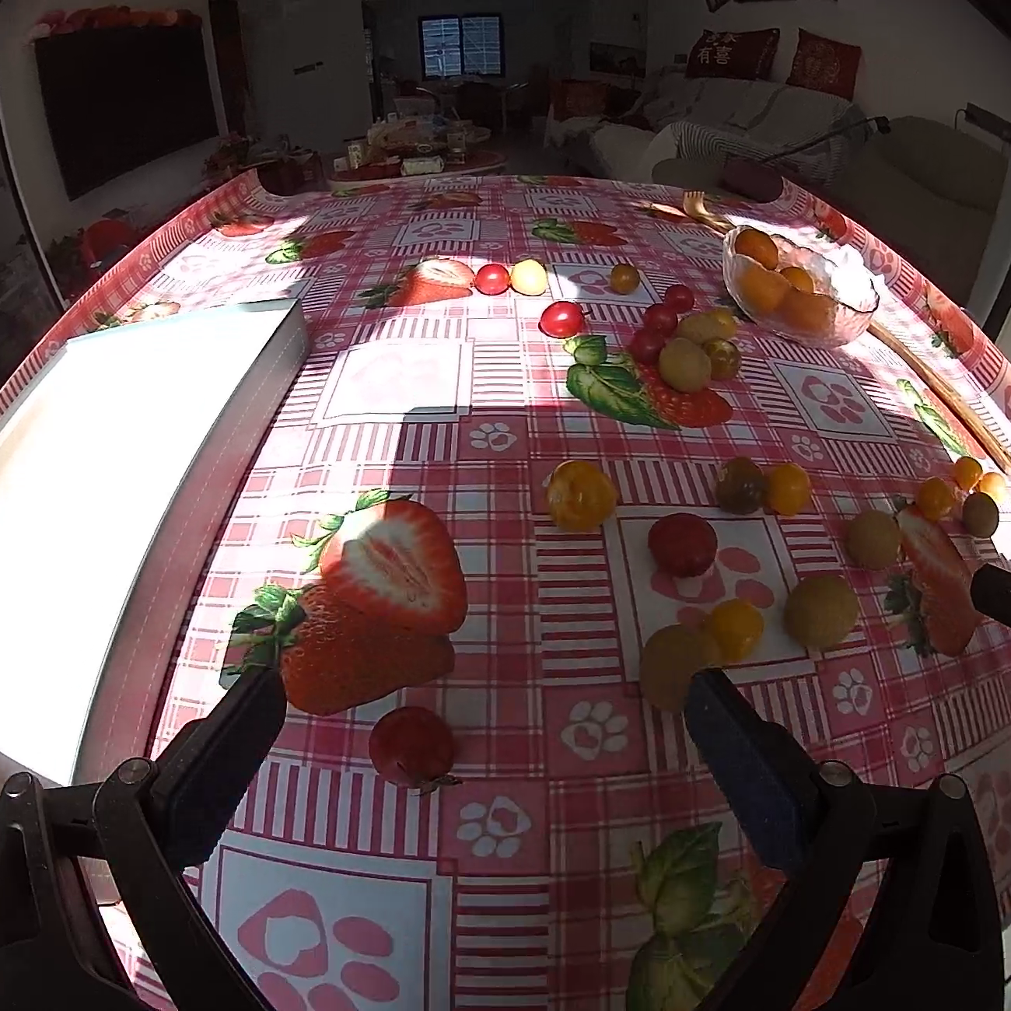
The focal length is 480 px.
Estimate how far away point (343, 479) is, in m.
0.186
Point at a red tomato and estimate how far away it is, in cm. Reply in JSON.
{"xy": [410, 742], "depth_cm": 11.1}
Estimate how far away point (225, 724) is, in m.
0.077
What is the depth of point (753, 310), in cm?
25.4
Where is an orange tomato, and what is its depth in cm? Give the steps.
Location: (578, 489)
Edges: (547, 495), (617, 495)
Size in pixels = 617 - 547 = 70 px
True size ≈ 2.4 cm
Depth = focal length × true size / size in pixels = 480 × 2.4 / 70 = 16.5 cm
